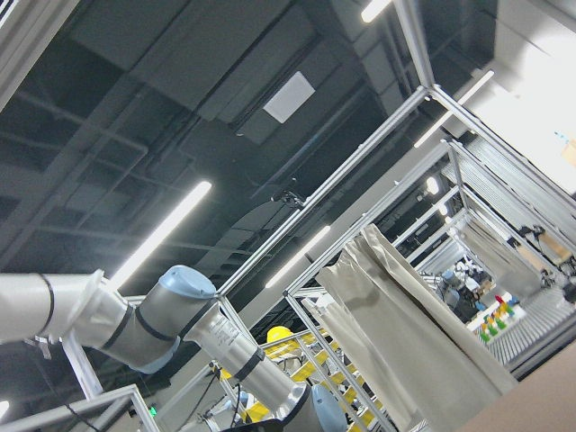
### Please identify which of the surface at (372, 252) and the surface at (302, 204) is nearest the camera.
The surface at (302, 204).

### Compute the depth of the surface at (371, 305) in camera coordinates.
83.5 inches.

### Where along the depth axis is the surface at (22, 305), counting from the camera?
29.9 inches.

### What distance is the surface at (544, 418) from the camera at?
35.8 inches.

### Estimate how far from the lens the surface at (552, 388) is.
40.7 inches.

